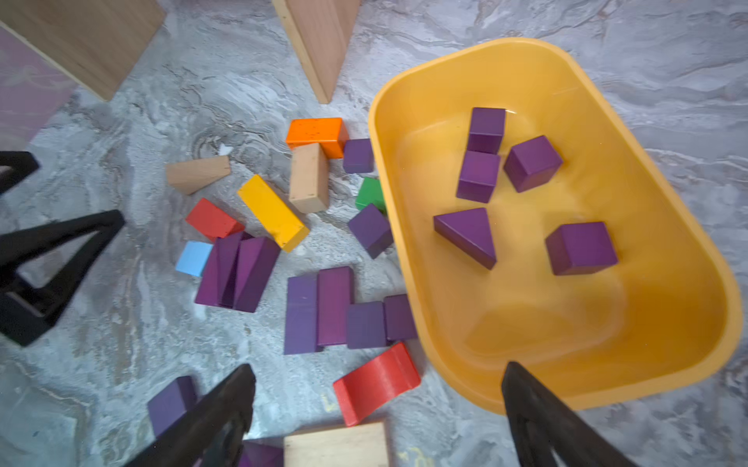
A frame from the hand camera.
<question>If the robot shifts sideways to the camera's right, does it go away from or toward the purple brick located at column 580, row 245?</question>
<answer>toward</answer>
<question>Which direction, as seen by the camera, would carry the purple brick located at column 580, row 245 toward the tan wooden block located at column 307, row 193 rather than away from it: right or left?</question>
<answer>left</answer>
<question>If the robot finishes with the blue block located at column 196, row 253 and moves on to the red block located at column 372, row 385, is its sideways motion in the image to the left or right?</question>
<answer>right</answer>
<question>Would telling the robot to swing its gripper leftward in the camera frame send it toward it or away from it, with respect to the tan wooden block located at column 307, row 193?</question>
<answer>toward it</answer>
